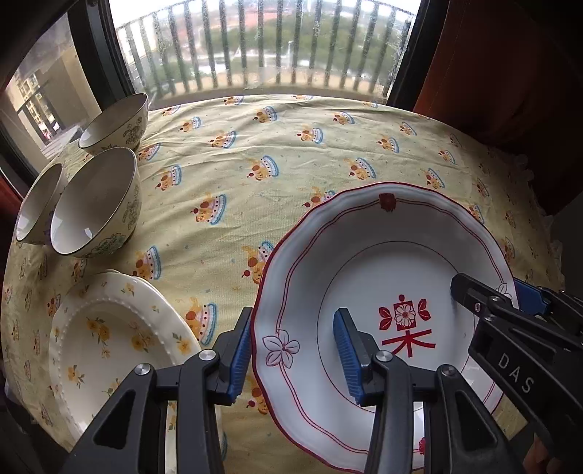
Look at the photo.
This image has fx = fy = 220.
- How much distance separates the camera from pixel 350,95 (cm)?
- 158.2 cm
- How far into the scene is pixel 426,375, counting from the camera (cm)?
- 6.6 cm
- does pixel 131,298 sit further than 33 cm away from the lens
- no
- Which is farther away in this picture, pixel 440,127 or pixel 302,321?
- pixel 440,127
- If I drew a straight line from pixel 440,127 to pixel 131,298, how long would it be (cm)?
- 52.4 cm
